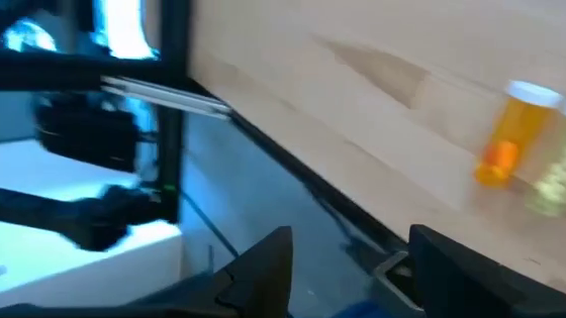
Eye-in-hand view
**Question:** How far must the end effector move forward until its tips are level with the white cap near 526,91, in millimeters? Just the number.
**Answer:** 95

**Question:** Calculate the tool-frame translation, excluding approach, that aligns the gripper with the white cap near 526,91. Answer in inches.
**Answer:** 4.1 right, 1.5 up

